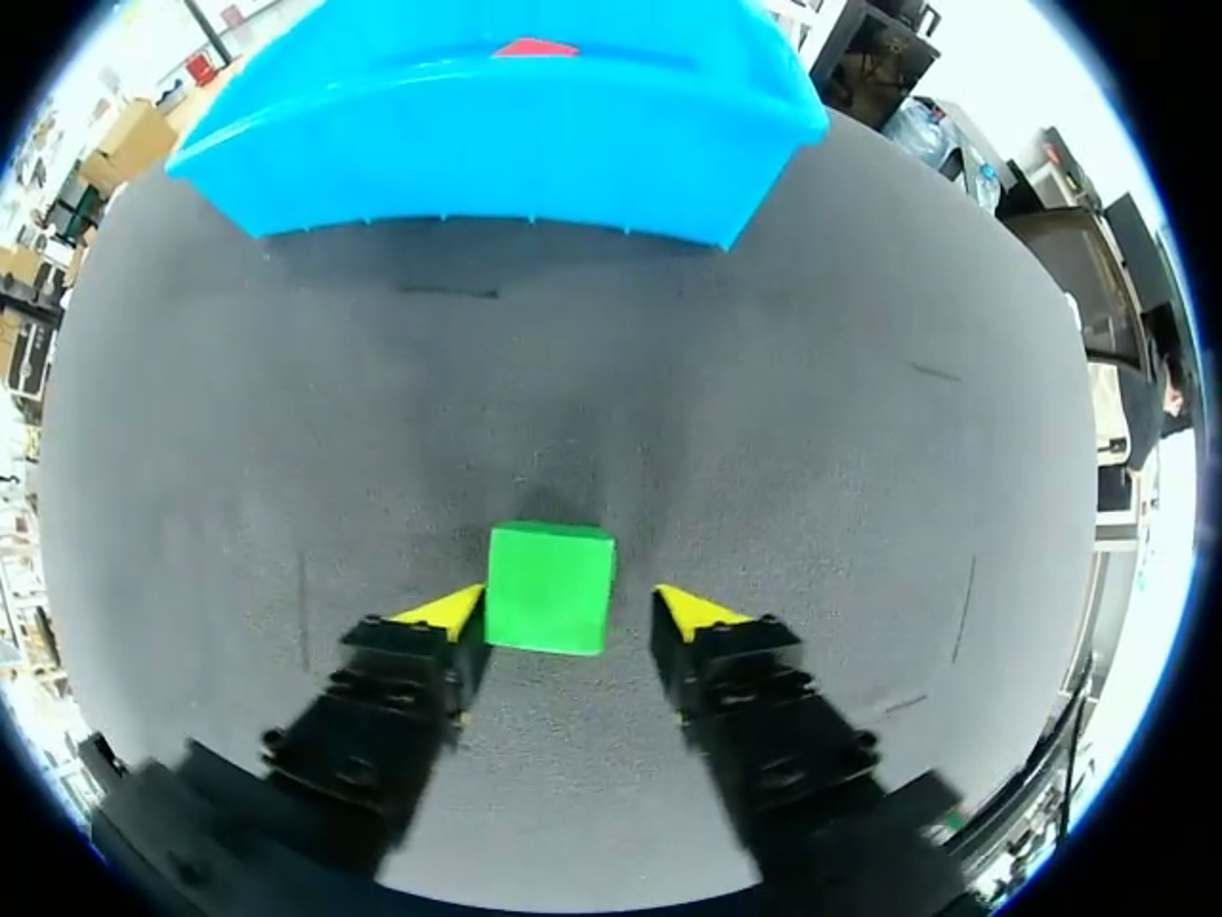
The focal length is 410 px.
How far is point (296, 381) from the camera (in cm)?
11.7
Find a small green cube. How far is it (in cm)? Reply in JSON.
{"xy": [548, 572], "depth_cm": 8.7}
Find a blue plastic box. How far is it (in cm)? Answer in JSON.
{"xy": [669, 109], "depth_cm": 7.1}
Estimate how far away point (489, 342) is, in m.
0.12
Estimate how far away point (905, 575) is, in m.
0.12
